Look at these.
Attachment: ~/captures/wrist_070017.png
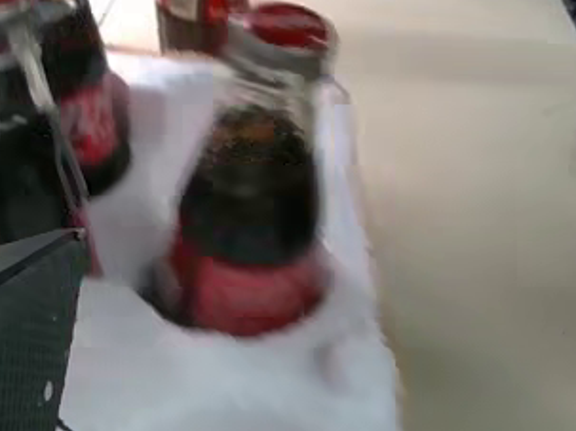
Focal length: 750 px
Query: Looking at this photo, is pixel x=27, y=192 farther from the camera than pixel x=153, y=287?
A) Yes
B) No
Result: B
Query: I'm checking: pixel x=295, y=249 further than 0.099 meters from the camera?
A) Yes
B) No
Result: A
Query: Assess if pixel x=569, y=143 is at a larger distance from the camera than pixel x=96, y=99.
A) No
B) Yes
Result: B
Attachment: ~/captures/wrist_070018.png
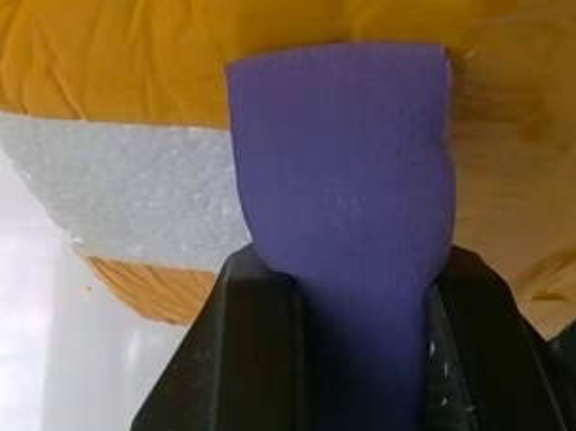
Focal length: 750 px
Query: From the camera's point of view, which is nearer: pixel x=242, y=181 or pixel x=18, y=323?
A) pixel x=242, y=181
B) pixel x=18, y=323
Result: A
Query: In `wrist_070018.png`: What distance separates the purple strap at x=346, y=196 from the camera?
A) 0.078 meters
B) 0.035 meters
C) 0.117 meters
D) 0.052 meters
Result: A
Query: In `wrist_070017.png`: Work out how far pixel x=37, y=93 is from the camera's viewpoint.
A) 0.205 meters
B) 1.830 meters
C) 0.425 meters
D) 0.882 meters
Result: A
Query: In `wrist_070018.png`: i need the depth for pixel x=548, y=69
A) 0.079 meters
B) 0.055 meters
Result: A
